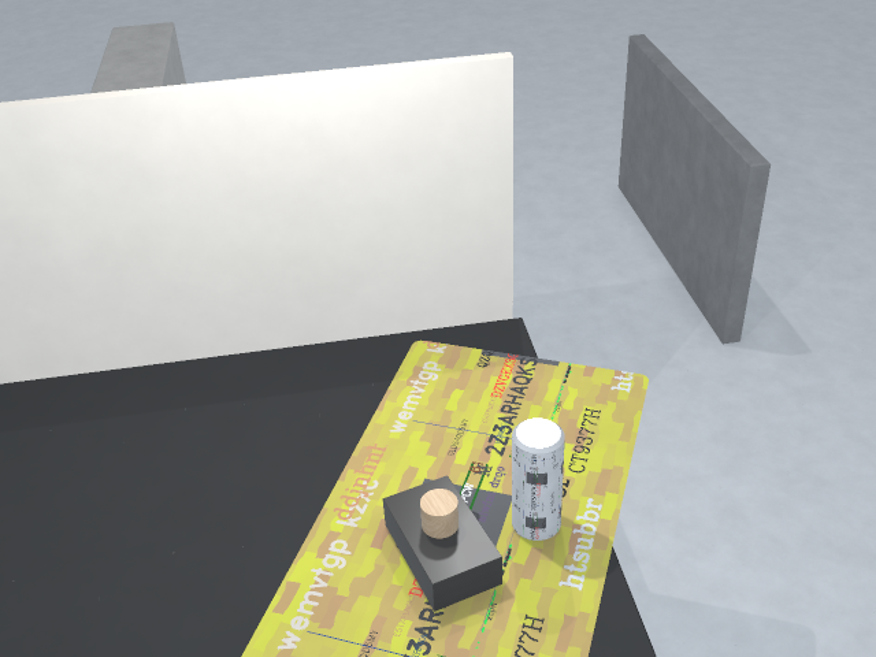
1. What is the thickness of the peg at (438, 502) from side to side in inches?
1.5
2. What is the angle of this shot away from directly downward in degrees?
54
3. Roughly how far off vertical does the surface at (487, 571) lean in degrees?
1
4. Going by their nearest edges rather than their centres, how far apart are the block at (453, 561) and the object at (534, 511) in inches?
1.7
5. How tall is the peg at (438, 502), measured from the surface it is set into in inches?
1.3
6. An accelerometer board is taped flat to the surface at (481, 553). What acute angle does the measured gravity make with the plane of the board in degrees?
90
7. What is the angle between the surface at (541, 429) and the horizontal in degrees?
0
